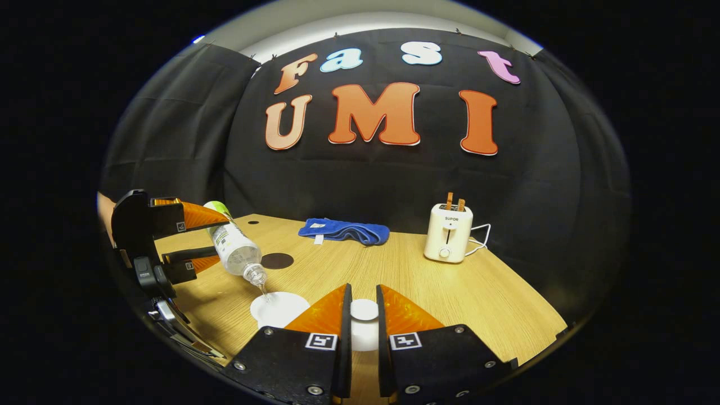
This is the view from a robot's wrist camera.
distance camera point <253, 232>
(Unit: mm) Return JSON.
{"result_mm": 618}
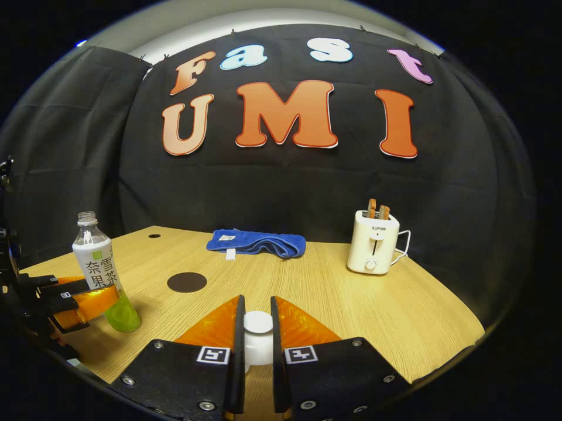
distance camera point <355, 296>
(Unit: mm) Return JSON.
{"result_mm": 333}
